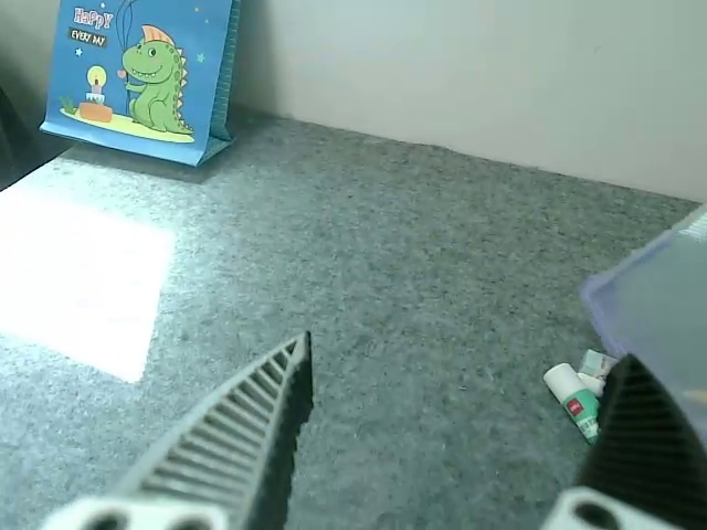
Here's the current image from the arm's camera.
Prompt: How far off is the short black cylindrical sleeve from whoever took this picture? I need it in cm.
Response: not visible

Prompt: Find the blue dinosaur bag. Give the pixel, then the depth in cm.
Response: column 144, row 72, 50.6 cm

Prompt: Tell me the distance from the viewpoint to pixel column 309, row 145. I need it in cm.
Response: 56.2

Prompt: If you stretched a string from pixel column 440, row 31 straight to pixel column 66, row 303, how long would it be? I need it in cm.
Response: 40.8

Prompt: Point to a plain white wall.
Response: column 497, row 76

